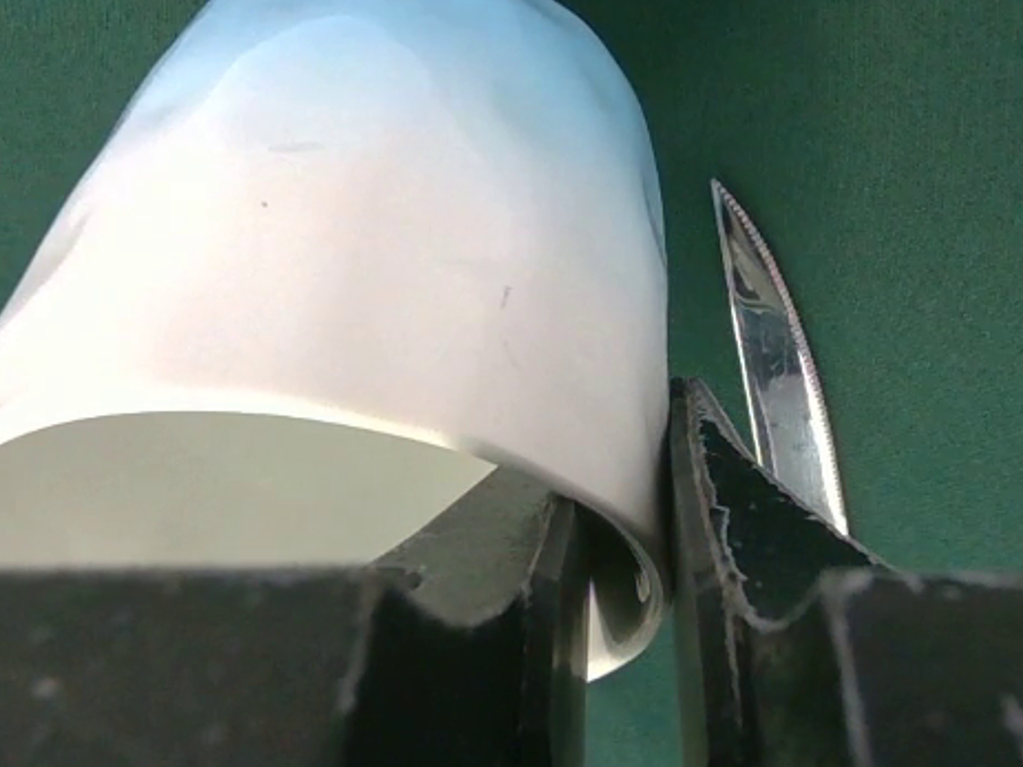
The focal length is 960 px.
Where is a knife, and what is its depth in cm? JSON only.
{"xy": [794, 447], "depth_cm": 22.0}
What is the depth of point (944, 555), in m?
0.223
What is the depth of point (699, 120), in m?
0.202
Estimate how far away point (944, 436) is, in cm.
21.7
